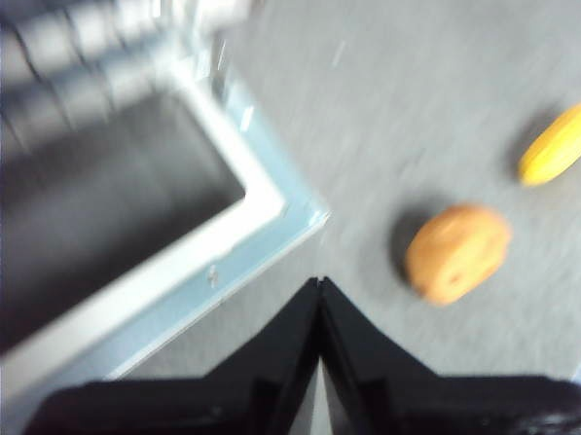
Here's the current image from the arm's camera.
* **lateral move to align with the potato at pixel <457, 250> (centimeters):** right: 10
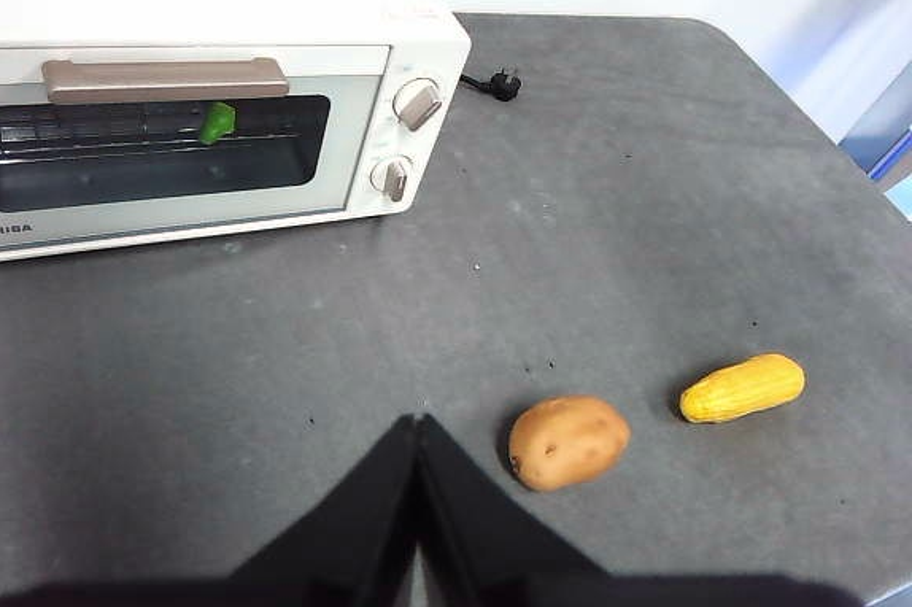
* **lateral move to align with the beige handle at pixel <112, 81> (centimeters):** left: 17
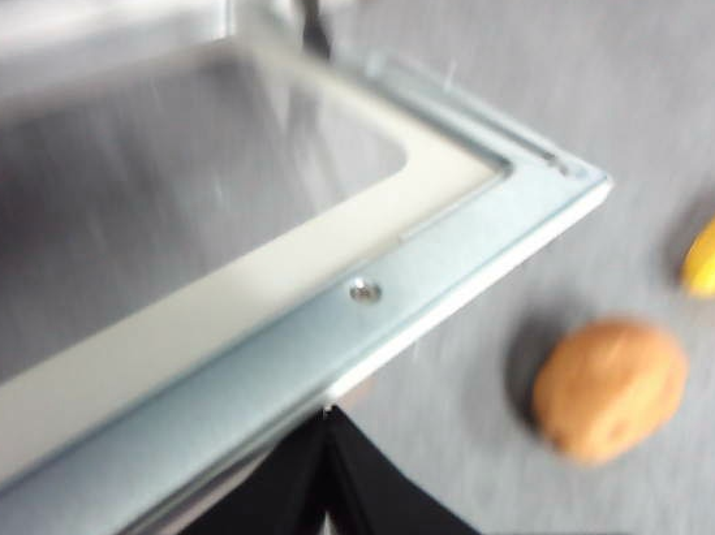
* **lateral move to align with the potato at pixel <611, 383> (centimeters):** right: 14
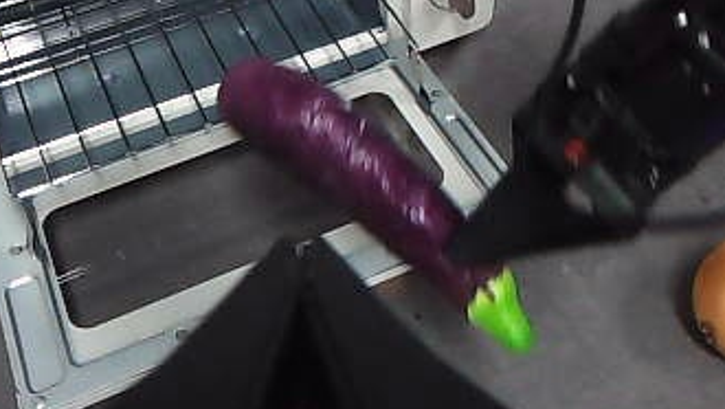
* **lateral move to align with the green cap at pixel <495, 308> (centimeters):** right: 9
